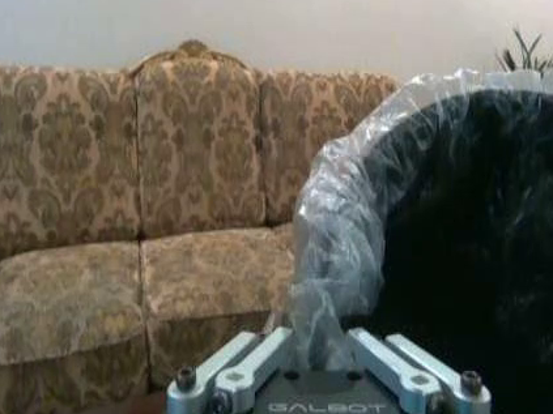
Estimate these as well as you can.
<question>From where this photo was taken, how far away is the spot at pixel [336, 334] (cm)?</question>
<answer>Estimated at 17.3 cm.</answer>
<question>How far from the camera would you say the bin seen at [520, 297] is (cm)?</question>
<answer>It's roughly 27.0 cm from the lens.</answer>
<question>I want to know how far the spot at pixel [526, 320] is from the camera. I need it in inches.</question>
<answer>I'd estimate 10.6 in.</answer>
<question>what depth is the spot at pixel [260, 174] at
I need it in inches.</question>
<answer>Looks like 75.6 in.</answer>
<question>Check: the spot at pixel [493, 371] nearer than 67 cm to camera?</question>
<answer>Yes.</answer>
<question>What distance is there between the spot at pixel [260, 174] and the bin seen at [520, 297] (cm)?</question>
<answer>About 167.3 cm.</answer>
